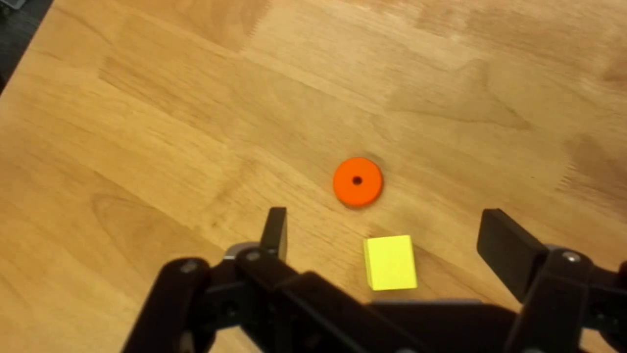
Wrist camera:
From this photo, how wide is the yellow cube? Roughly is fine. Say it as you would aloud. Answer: thirty-one millimetres
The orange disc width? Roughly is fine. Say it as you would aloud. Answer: thirty-seven millimetres
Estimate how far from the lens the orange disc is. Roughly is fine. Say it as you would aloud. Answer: two hundred seventy-two millimetres
